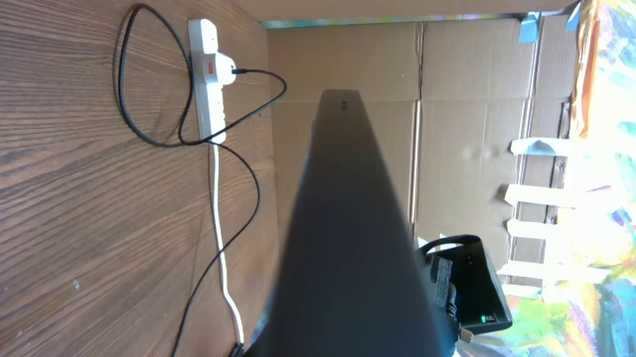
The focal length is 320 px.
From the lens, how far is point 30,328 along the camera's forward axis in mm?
277

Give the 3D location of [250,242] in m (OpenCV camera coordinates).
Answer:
(-0.175, 0.163, 0.833)

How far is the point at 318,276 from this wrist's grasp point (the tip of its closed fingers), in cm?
4.3

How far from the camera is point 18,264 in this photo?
0.876ft

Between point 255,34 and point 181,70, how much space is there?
1.387ft

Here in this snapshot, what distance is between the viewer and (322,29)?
0.945 metres

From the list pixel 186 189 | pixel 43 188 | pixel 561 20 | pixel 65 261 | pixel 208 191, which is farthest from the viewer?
pixel 561 20

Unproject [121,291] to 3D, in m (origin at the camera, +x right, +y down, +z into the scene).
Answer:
(-0.236, 0.134, 0.383)

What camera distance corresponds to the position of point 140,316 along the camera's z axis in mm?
414

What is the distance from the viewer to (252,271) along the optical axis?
2.753 feet

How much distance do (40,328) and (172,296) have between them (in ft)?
0.678

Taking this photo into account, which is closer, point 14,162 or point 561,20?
point 14,162

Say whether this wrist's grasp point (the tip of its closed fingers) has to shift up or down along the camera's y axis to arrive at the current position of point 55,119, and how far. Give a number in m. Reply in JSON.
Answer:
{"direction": "up", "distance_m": 0.090}

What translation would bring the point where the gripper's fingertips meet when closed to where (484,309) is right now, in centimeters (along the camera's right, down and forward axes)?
(11.6, 5.7, 12.7)

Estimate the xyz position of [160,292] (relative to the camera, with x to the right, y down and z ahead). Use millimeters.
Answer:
(-225, 160, 456)

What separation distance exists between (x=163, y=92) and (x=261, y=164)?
472 mm

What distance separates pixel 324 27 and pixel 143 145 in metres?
0.701

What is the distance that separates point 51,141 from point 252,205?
0.555 metres

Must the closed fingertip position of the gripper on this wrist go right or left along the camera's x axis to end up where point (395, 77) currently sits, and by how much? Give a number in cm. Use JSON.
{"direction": "right", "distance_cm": 22.3}

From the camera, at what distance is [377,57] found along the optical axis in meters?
0.939

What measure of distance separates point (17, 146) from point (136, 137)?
5.68 inches

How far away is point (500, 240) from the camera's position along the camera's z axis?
1.015m

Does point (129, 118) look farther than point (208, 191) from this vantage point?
No

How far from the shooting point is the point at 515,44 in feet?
2.886

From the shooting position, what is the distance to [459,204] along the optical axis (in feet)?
3.296

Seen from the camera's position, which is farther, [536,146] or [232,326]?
[536,146]

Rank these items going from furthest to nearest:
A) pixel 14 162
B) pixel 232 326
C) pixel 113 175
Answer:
pixel 232 326 → pixel 113 175 → pixel 14 162
